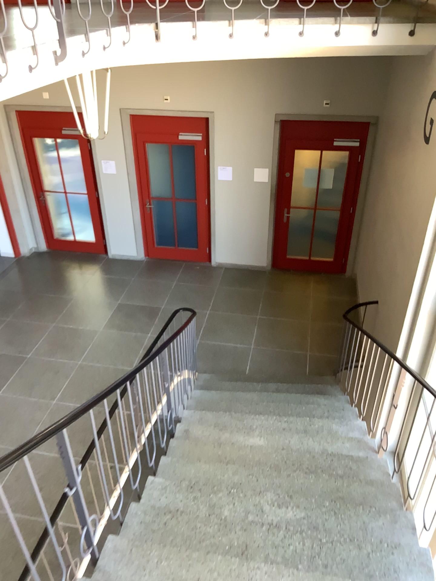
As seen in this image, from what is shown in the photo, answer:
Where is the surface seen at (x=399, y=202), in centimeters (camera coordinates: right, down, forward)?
(178, -80, 472)

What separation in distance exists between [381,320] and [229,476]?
2436mm

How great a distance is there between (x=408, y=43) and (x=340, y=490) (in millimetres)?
3451

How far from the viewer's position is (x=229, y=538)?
2.51 meters

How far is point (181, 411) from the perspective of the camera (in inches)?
166

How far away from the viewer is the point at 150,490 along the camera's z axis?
3.03 metres

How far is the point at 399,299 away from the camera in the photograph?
4324 mm

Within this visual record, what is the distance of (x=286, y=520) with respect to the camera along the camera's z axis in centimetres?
273

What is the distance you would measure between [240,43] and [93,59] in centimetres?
128

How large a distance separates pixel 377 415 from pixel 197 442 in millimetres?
1510

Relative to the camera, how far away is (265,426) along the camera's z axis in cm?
411

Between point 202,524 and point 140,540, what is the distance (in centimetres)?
35

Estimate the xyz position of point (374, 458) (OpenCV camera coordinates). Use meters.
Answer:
(1.17, 1.29, 3.59)

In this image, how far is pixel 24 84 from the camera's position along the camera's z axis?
102 inches

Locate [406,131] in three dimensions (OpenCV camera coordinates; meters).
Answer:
(1.82, -1.47, 4.66)

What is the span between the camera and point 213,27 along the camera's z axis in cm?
380

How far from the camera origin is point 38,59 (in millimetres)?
2643

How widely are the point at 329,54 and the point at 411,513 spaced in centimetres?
345
